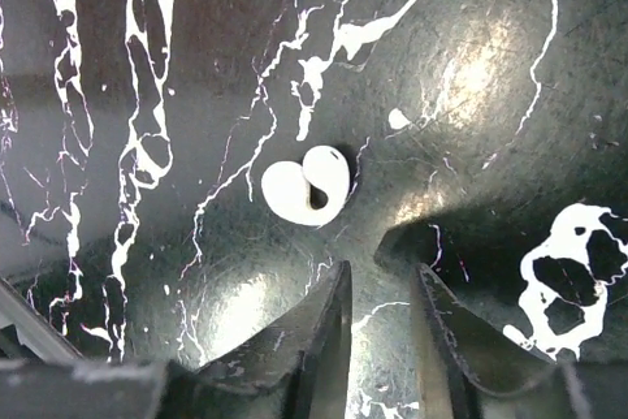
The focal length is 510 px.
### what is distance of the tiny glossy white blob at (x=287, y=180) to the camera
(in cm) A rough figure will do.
About 16 cm.

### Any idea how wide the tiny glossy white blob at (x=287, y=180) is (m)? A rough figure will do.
About 0.02 m, judging by the image.

